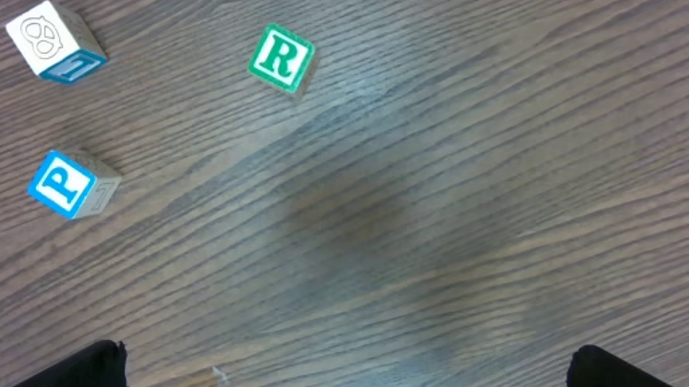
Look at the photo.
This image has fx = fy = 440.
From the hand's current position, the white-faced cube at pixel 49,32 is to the left.
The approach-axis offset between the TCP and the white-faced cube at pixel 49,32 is 17.7 centimeters.
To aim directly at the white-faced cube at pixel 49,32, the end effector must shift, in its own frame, up.
